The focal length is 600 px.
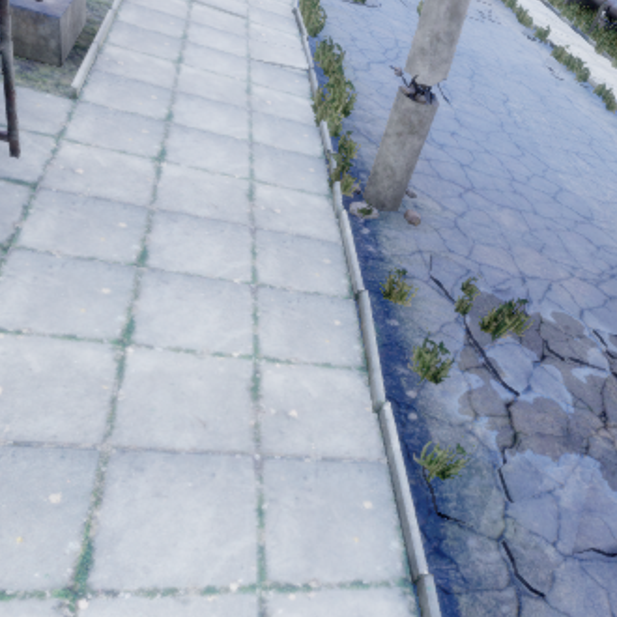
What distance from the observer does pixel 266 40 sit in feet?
37.7

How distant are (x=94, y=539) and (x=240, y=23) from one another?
10.4 metres

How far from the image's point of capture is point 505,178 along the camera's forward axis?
31.9 ft

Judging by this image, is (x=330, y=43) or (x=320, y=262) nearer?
(x=320, y=262)

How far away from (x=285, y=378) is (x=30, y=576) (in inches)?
88.4

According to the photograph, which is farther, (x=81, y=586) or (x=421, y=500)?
(x=421, y=500)

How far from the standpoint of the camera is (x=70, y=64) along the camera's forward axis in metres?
8.49

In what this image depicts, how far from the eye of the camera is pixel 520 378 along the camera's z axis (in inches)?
225

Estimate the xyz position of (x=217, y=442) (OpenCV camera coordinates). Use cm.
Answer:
(-62, 98, 441)

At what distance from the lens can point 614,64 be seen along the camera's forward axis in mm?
20153

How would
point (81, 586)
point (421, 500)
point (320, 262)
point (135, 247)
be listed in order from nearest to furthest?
point (81, 586) → point (421, 500) → point (135, 247) → point (320, 262)

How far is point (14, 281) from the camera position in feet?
17.1

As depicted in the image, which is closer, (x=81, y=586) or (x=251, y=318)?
(x=81, y=586)

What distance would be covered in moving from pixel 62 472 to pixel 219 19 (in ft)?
32.0

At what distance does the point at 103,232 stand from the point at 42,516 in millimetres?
2954

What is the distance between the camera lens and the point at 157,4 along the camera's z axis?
11.2 metres

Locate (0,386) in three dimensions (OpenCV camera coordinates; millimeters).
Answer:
(-2020, 549, 4410)

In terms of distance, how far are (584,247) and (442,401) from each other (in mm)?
4729

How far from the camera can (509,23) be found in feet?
66.6

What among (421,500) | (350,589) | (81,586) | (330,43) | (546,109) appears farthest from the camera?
(546,109)

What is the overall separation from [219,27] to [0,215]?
22.7 ft

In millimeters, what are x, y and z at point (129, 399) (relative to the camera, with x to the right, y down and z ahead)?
(-1241, 675, 4549)

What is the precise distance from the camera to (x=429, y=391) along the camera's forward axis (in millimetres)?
5323
